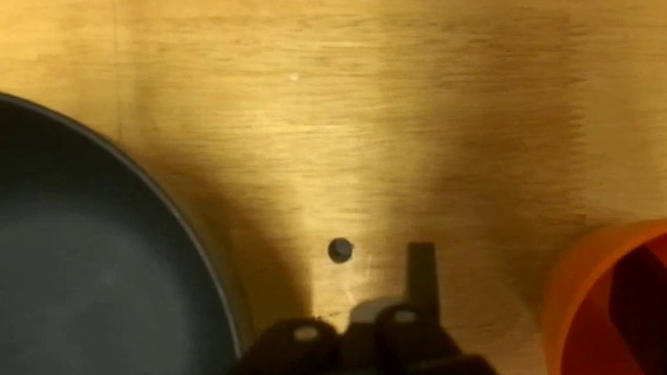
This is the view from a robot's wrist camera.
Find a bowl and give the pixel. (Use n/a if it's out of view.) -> [56, 316]
